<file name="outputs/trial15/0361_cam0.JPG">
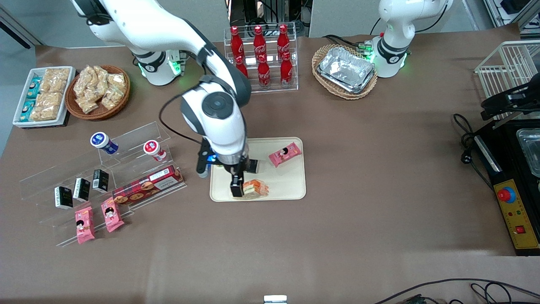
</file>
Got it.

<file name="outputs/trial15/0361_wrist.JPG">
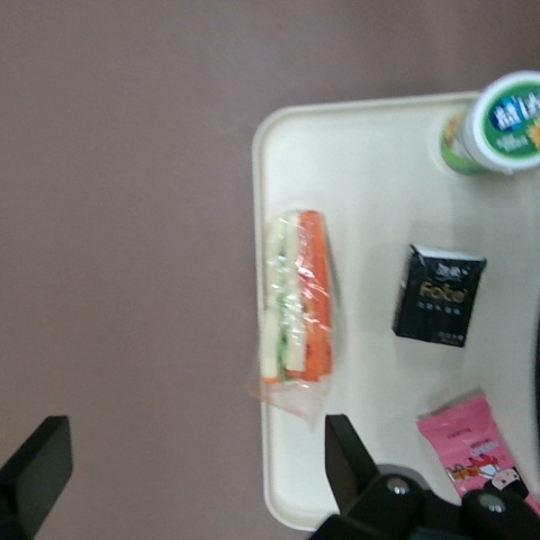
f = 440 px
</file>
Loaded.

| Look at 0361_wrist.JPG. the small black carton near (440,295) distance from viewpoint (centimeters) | 32.9 |
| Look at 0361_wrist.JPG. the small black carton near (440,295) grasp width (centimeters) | 5.4 |
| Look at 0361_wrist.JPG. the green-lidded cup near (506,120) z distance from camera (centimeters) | 25.4 |
